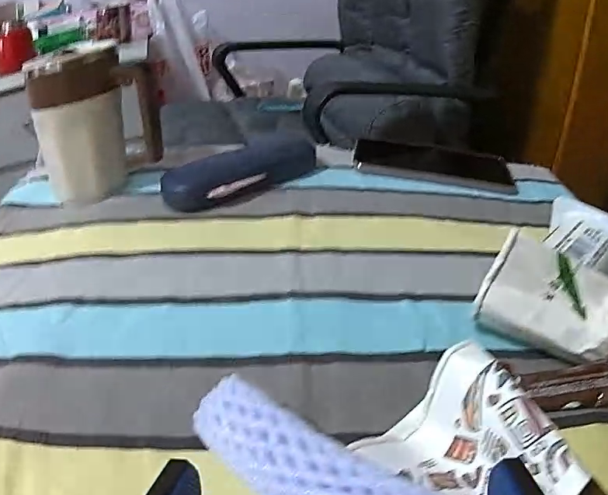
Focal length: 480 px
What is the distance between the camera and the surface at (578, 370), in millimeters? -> Around 208 millimeters
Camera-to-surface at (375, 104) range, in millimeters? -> Around 617 millimeters
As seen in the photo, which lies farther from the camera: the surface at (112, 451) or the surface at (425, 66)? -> The surface at (425, 66)
